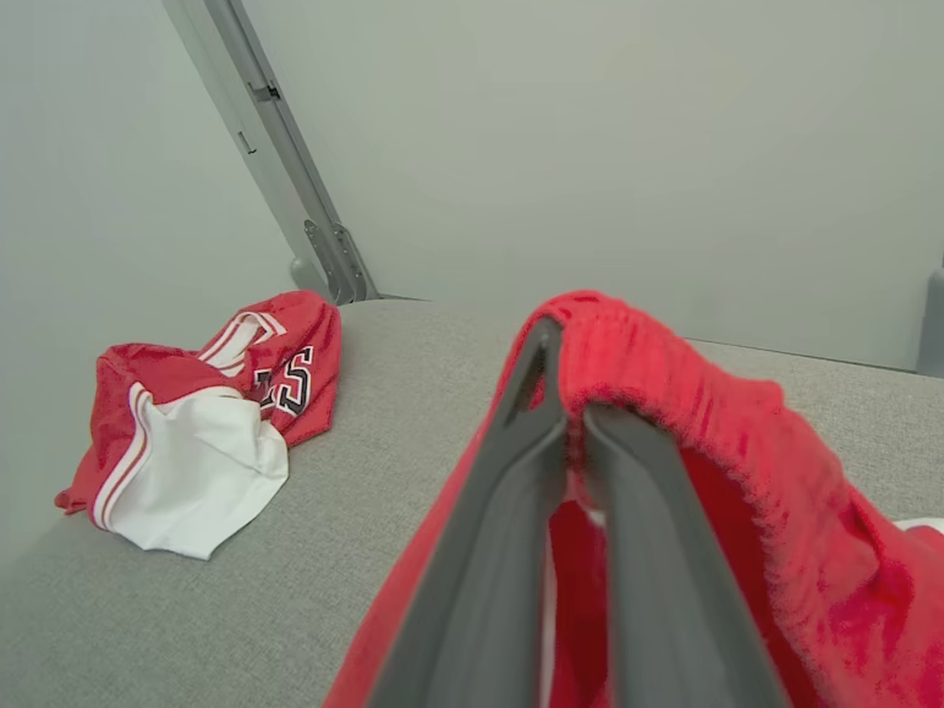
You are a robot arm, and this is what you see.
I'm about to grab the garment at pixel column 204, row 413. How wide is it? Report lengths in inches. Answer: 5.6 inches.
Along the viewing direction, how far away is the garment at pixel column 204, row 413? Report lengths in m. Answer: 0.419 meters.
